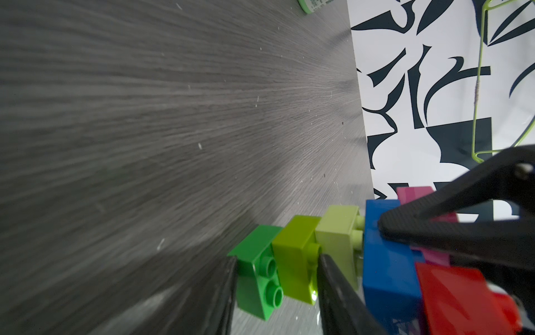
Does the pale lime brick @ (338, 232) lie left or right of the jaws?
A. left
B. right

B

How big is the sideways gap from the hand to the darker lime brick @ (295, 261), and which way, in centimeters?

Right: 1.1 centimeters

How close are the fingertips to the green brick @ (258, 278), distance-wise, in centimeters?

1.6 centimeters

